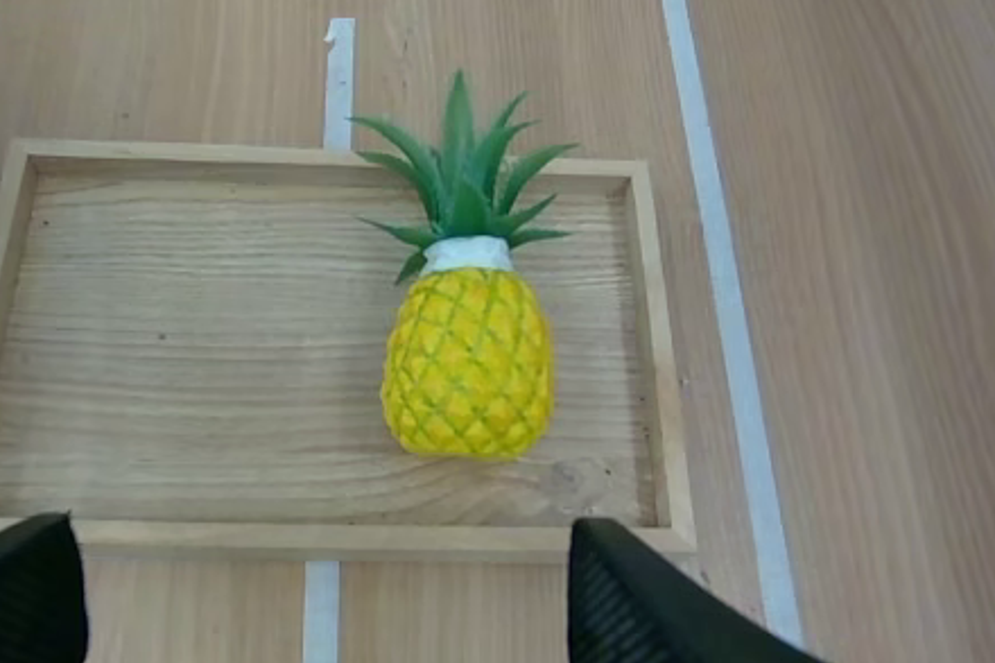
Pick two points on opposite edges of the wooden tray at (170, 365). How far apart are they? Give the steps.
Actual span ≈ 15.9 cm
Opposite edges: (306, 558), (321, 153)
Span in the image = sqrt((321 - 306)^2 + (558 - 153)^2) = 405 px
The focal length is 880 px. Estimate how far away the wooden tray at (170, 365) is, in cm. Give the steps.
Distance from the camera = focal length * actual span / span in the image = 880 * 15.9 / 405 = 34.5 cm
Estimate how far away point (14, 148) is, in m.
0.35
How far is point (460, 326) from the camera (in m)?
0.28
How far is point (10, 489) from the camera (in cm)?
31.2
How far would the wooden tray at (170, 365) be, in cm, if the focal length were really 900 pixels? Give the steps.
Distance from the camera = focal length * actual span / span in the image = 900 * 15.9 / 405 = 35.3 cm
